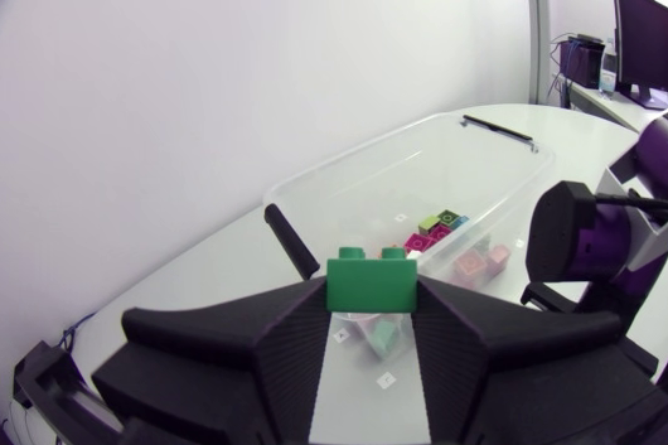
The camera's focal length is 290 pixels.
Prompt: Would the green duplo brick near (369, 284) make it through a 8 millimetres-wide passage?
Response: no

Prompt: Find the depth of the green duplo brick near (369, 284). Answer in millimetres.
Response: ~94 millimetres

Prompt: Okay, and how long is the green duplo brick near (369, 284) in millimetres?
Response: ~30 millimetres

